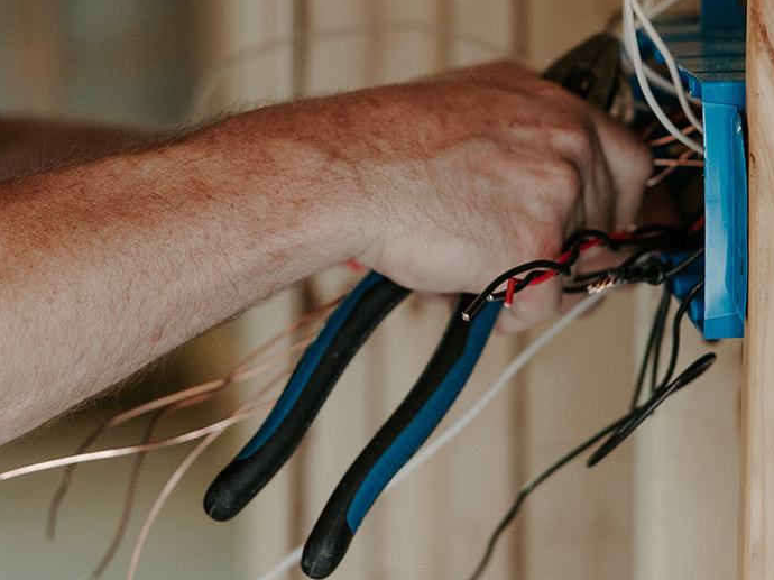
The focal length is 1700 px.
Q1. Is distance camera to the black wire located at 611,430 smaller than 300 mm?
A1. nope

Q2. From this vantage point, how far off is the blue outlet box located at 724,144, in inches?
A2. 21.5 in

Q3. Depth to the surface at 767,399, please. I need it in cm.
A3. 53.4 cm

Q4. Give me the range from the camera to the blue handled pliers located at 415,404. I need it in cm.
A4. 59.6 cm

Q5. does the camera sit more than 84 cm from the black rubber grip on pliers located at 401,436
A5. nope

